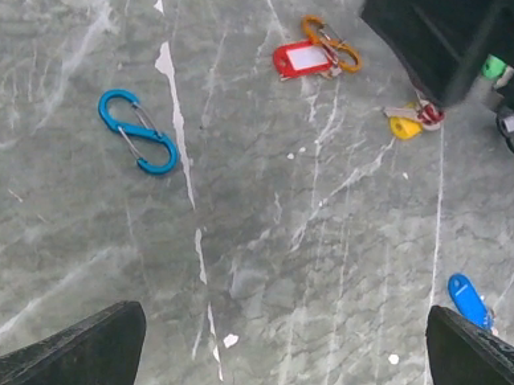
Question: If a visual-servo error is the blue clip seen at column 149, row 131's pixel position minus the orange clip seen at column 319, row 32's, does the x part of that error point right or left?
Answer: Left

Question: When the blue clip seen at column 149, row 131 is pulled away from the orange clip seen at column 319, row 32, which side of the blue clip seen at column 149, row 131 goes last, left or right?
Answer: Right

